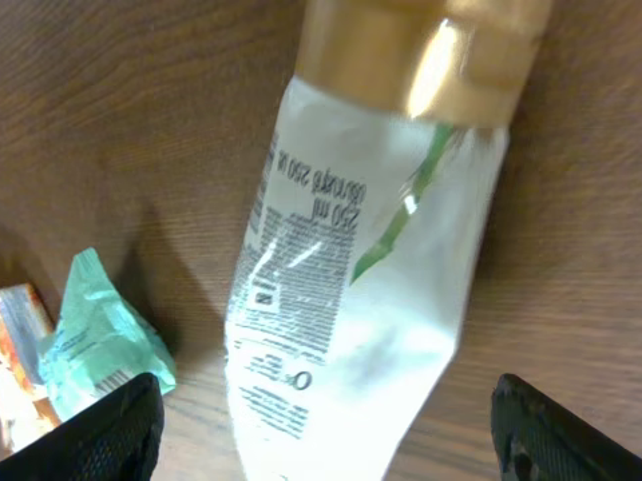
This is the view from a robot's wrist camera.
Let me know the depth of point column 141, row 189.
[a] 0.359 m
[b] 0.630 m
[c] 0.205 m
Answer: c
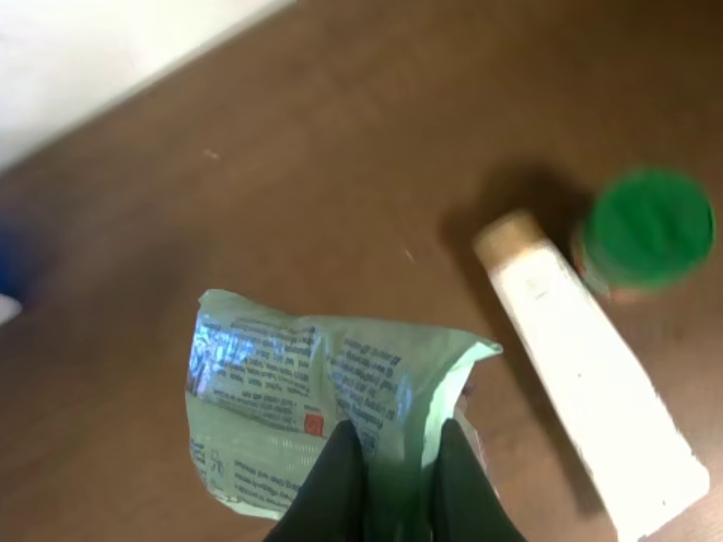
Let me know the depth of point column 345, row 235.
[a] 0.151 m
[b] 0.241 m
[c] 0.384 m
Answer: c
